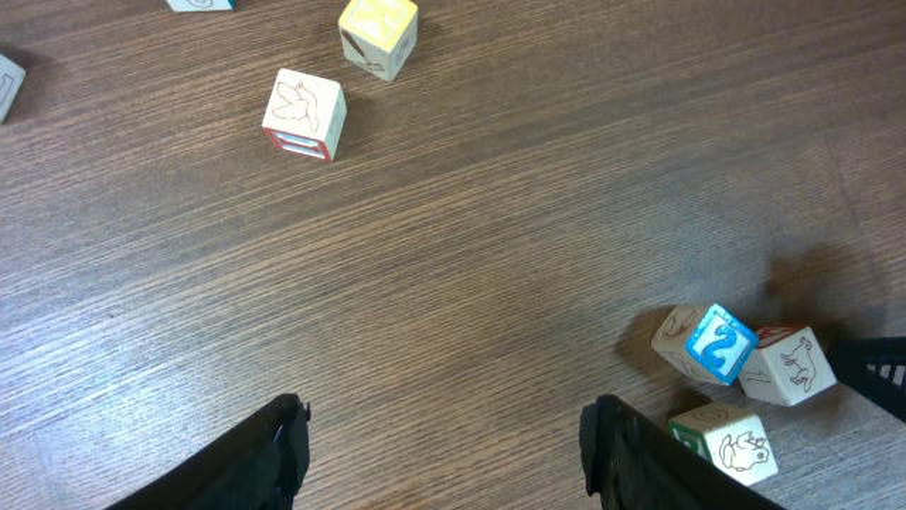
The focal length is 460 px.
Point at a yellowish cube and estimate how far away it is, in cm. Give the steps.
Location: (378, 21)
Opposite edges: (341, 40), (415, 40)
Apparent size = 415 - 341 = 74 px
Real size ≈ 3.8 cm
Distance = focal length * real size / apparent size = 460 * 3.8 / 74 = 23.6 cm
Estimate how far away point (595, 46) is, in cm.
26.8
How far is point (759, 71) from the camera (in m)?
0.278
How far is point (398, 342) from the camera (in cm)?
23.2
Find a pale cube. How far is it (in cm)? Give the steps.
Location: (306, 106)
Opposite edges: (268, 104), (343, 124)
Apparent size = sqrt((343 - 268)^2 + (124 - 104)^2) = 78 px
Real size ≈ 3.6 cm
Distance = focal length * real size / apparent size = 460 * 3.6 / 78 = 21.2 cm
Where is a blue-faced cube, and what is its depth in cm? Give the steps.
Location: (702, 340)
Opposite edges: (683, 373), (725, 311)
Apparent size = sqrt((725 - 683)^2 + (373 - 311)^2) = 75 px
Real size ≈ 3.9 cm
Distance = focal length * real size / apparent size = 460 * 3.9 / 75 = 23.9 cm
